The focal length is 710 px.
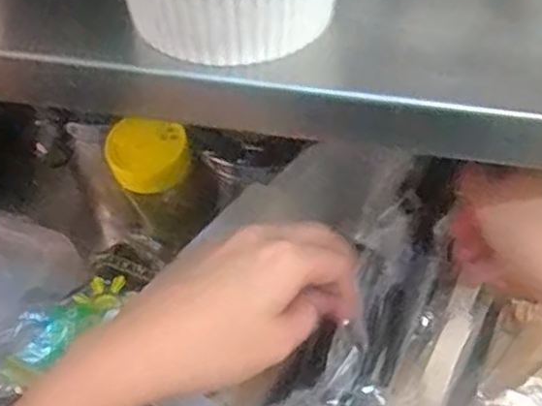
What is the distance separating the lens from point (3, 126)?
68.0cm

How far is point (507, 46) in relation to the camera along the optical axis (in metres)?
0.373

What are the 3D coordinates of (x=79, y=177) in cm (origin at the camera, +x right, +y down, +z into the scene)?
(-18.8, -2.3, 71.1)

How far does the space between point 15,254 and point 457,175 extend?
0.447m

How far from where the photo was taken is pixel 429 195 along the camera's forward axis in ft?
1.296

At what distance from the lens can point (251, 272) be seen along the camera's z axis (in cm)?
31.6

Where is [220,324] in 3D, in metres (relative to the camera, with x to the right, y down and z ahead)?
(-0.022, 0.054, 0.311)

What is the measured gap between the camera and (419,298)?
40.3cm

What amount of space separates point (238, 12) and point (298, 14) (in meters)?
0.028

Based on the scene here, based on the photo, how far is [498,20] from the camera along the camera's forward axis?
0.373 meters

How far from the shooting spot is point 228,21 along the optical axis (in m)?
0.284

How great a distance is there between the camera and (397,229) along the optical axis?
0.399 metres

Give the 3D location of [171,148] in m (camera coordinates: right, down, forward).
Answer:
(-0.079, -0.042, 0.575)

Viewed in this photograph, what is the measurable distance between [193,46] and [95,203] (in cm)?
45.8

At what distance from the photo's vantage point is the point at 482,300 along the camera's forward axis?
0.456 meters
